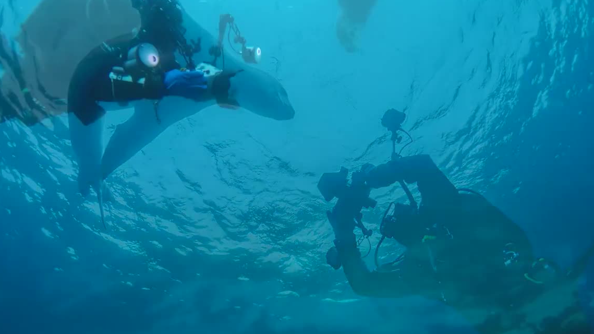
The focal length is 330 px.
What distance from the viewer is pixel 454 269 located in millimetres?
9596

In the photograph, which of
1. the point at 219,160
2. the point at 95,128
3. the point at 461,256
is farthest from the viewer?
the point at 219,160

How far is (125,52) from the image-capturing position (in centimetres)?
369

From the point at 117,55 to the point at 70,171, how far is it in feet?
31.9

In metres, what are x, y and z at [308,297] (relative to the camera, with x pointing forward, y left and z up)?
(19.62, -0.69, -7.73)

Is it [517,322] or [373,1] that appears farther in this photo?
[517,322]

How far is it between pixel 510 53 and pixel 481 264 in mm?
6320

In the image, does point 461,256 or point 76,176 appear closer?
point 461,256

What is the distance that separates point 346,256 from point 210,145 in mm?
5631

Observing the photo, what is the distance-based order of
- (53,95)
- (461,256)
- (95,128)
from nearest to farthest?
(95,128) → (53,95) → (461,256)

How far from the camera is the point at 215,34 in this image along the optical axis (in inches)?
321

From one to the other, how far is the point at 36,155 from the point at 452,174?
1513 cm

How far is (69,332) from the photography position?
19439 mm

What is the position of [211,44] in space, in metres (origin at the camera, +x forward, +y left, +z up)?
(6.52, 1.69, 2.44)

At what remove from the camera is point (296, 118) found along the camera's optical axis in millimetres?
10441

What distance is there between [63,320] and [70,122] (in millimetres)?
17647

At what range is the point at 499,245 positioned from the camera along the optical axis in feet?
30.0

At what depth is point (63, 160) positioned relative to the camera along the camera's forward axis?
1112cm

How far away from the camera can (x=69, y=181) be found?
11.9 metres

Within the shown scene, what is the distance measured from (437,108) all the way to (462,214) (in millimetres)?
3742

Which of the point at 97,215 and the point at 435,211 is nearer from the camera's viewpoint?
the point at 435,211

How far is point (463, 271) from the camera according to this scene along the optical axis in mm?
9662

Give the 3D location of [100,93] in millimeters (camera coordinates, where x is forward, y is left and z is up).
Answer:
(3802, 2254, 848)
